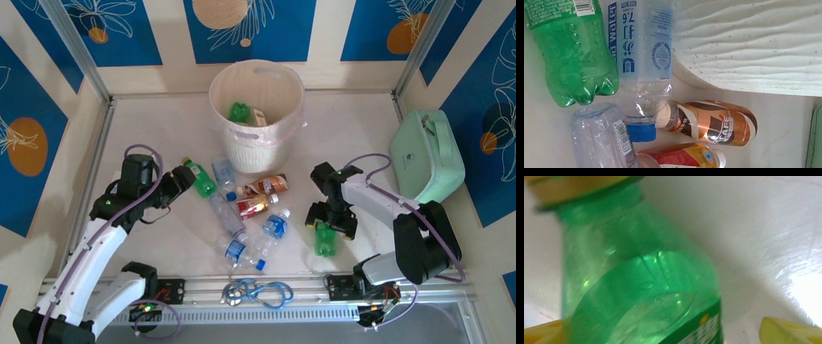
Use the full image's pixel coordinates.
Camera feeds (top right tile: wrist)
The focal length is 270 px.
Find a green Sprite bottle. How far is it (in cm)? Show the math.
Position in the image: (566, 33)
Edges: (527, 25), (599, 3)
Apparent span = sqrt((599 - 527)^2 + (25 - 3)^2) = 75 px
Physical span ≈ 5.8 cm
Distance from the camera = focal length * physical span / apparent span = 270 * 5.8 / 75 = 20.9 cm
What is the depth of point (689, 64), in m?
0.313
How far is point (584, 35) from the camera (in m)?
0.209
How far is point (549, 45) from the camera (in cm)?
20.8
